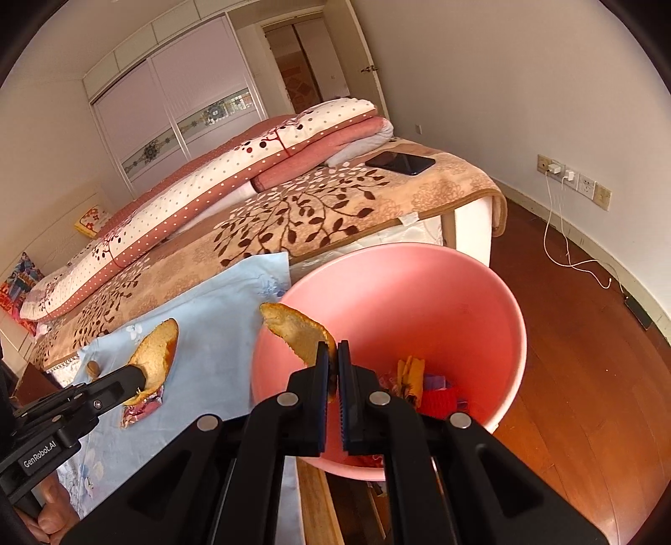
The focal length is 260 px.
lens-to-spot at pixel (469, 158) distance (inches)	54.6
lens-to-spot at pixel (172, 253) distance (inches)	21.1
lens-to-spot at pixel (324, 144) distance (inches)	22.0
lens-to-spot at pixel (541, 300) distance (inches)	26.2
lens-to-spot at pixel (416, 275) distance (inches)	10.6
